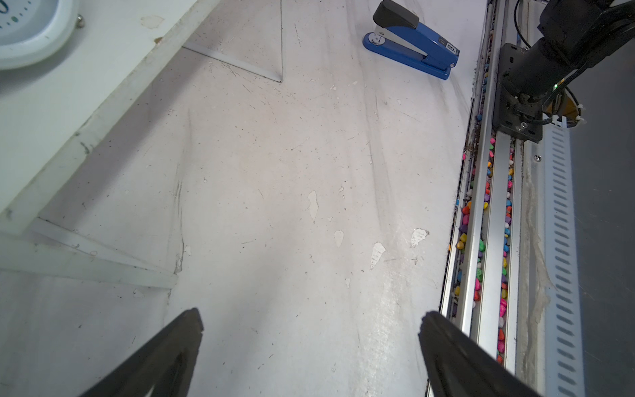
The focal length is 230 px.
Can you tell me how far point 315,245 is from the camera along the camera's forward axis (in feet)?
0.845

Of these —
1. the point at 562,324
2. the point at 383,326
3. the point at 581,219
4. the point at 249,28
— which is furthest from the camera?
the point at 249,28

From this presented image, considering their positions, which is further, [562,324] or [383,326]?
[562,324]

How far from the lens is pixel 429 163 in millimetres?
317

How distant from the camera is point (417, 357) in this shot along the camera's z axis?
0.754 ft

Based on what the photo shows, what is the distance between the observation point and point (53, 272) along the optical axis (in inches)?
4.15

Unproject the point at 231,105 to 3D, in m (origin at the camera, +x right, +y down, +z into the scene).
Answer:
(-0.121, -0.122, 0.313)

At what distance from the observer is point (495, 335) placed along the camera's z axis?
9.78 inches

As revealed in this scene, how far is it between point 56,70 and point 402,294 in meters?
0.305

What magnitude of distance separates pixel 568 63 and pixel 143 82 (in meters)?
0.458

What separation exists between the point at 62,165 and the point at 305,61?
1.111 feet

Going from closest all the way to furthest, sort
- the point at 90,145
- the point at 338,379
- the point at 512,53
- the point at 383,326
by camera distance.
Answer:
the point at 90,145 < the point at 338,379 < the point at 383,326 < the point at 512,53

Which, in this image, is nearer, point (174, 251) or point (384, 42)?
point (174, 251)

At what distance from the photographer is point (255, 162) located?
0.286m

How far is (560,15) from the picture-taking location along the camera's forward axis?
0.269m

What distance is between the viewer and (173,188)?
26.2cm

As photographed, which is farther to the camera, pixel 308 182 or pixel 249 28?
pixel 249 28

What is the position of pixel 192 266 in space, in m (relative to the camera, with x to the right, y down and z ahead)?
(-0.130, 0.066, 0.235)

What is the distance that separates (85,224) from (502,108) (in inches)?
22.40

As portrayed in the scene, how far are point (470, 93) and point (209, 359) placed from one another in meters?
0.496

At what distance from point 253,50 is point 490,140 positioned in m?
0.386

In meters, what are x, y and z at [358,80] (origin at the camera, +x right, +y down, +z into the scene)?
(0.065, -0.176, 0.358)

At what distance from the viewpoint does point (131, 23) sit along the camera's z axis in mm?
125
